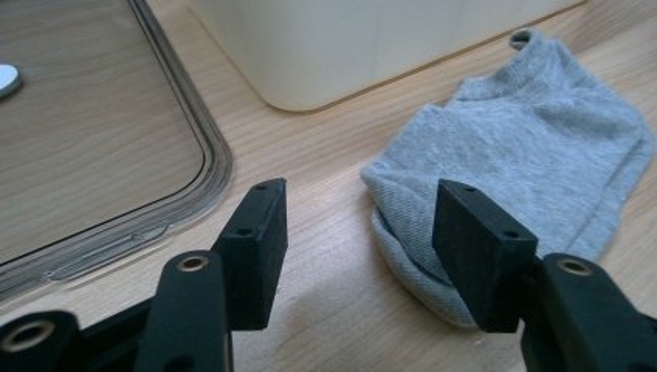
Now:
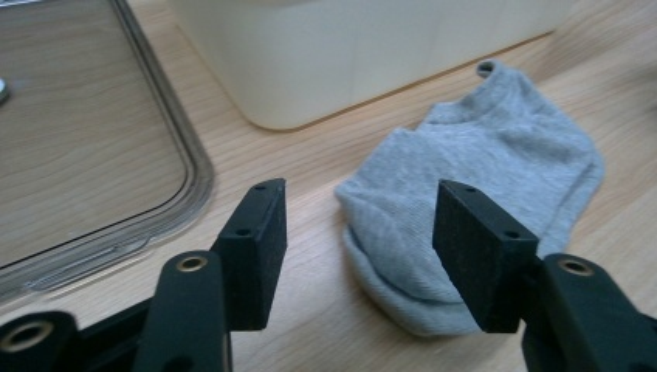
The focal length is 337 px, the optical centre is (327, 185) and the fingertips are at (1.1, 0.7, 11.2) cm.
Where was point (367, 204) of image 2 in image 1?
[397, 186]
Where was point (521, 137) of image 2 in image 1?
[562, 111]
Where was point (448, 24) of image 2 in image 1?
out of view
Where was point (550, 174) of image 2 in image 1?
[595, 151]
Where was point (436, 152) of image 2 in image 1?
[469, 130]
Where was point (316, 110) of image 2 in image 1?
[337, 91]
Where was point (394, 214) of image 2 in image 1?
[427, 196]
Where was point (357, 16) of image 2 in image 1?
out of view
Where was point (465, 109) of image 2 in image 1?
[498, 83]
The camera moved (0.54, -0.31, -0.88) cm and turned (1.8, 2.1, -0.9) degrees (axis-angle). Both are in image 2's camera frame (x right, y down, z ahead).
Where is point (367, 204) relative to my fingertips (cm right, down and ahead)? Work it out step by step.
Match in image 1: (397, 186)
Lens distortion: small
With the camera's turn undone = (397, 186) rotated by (-1.8, -2.1, 0.9) degrees = (384, 198)
Shift in x = 384 - 367 = 17 px
Pixels from centre = 384 - 327 = 57 px
Depth = (focal length * move right - pixels from centre * move ahead) / shift = (337 * 0.54 - 57 * (-0.88)) / 17 = (181.98 - (-50.16)) / 17 = 232.14 / 17 = 13.7 cm
Right of the camera = (x - centre x) * depth / focal length = (367 - 327) * 13.7 / 337 = 1.6 cm
Down from the camera = (y - centre y) * depth / focal length = (204 - 185) * 13.7 / 337 = 0.8 cm
From the fingertips = (right, down, depth) - fingertips = (1.6, 0.8, 13.7) - (1.1, 0.7, 11.2) = (0.5, 0.1, 2.5) cm
Between the fingers? no
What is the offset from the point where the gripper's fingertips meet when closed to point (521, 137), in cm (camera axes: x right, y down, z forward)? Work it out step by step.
Match in image 1: (562, 111)
Lens distortion: small
With the camera's turn undone = (562, 111) rotated by (-1.8, -2.1, 0.9) degrees = (544, 127)
Shift in x = 544 - 521 = 23 px
Pixels from centre = 544 - 327 = 217 px
Depth = (focal length * move right - pixels from centre * move ahead) / shift = (337 * 0.54 - 217 * (-0.88)) / 23 = (181.98 - (-190.96)) / 23 = 372.94 / 23 = 16.2 cm
Right of the camera = (x - centre x) * depth / focal length = (521 - 327) * 16.2 / 337 = 9.3 cm
Down from the camera = (y - centre y) * depth / focal length = (137 - 185) * 16.2 / 337 = -2.3 cm
From the fingertips = (right, down, depth) - fingertips = (9.3, -2.3, 16.2) - (1.1, 0.7, 11.2) = (8.2, -3.0, 5.0) cm
Between the fingers? no
